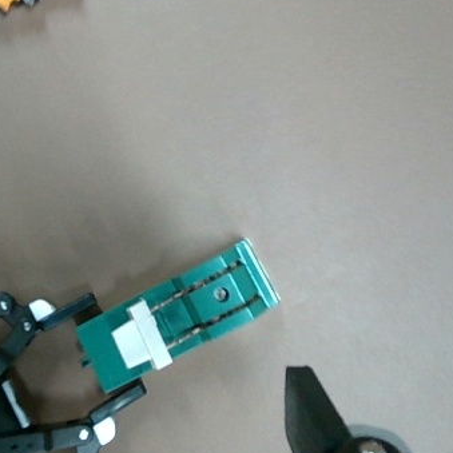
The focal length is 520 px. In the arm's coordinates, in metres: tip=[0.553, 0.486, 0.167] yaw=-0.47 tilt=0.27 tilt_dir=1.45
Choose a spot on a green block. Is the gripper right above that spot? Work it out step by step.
Green block: pixel (218, 297)
Going straight down, the gripper lands at: (169, 328)
Offset right in the image ≈ 0.030 m
Offset up in the image ≈ 0.019 m
Image right, in the arm's axes = (cos(yaw), sin(yaw)) = (cos(-0.47), sin(-0.47)) = (0.892, -0.453)
Image up, in the arm's axes = (-sin(yaw), cos(yaw)) = (0.453, 0.892)
Move = offset right × image right + offset up × image up = 0.030 × (0.892, -0.453) + 0.019 × (0.453, 0.892) = (0.035, 0.003) m
Target = tip + move = (0.553, 0.486) + (0.035, 0.003) = (0.588, 0.489) m
Length of the move = √(0.035² + 0.003²) = 0.035 m
Lined up (within 0.02 m)? 0.035 ≥ 0.02, so no
